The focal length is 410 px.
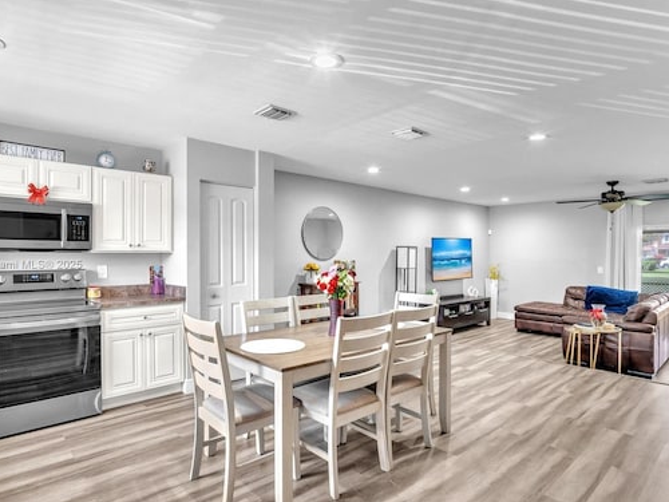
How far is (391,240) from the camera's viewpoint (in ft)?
23.0

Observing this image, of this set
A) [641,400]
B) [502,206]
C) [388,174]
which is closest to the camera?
[641,400]

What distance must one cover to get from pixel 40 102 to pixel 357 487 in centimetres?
342

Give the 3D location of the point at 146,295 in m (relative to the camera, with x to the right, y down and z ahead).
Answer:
(-1.91, 0.45, 4.18)

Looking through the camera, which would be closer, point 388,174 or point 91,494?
point 91,494

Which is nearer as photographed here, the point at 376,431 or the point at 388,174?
the point at 376,431

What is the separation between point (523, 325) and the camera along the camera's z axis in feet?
23.2

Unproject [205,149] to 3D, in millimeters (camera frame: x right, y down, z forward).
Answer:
(-1262, -992, 4078)

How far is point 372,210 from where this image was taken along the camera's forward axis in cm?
666

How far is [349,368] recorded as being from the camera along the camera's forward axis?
2317 millimetres

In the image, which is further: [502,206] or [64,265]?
[502,206]

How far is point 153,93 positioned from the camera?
286 centimetres

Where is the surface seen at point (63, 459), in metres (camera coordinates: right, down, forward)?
(-1.80, 1.39, 2.71)

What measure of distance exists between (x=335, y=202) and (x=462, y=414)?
11.6ft

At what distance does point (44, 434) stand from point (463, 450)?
3105 mm

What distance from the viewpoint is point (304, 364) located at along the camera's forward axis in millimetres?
2175

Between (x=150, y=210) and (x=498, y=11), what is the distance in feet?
11.1

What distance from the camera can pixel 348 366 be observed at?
2.31 m

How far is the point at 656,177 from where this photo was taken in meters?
5.53

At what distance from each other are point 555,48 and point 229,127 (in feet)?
8.28

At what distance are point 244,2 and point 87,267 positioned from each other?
314cm

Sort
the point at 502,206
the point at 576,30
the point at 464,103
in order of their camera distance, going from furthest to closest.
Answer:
the point at 502,206, the point at 464,103, the point at 576,30

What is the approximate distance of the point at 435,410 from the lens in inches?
136
